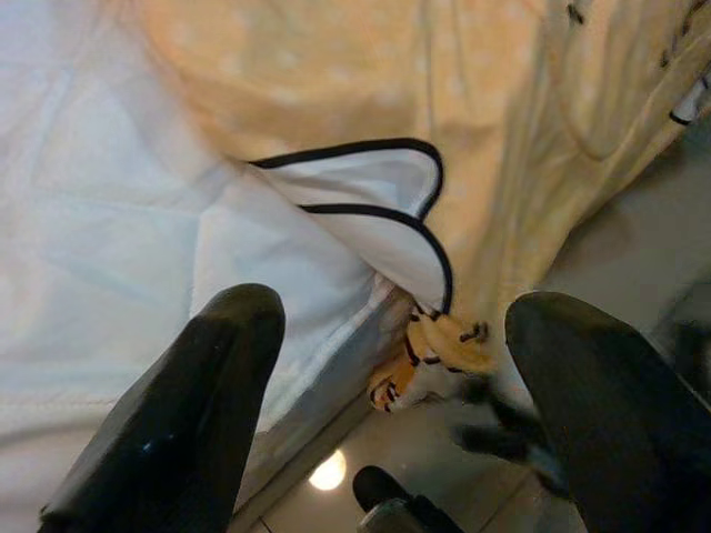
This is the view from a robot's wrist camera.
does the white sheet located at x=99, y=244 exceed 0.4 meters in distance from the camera Nope
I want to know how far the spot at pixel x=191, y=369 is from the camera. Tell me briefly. Depth: 0.065 meters.
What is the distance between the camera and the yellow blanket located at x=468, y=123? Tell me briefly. 0.239 meters, roughly.
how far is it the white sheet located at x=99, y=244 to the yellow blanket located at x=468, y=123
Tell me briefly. 0.200 meters
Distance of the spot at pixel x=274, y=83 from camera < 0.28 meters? Yep
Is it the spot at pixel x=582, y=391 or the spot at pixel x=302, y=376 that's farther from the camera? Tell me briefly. The spot at pixel x=302, y=376 is deeper.
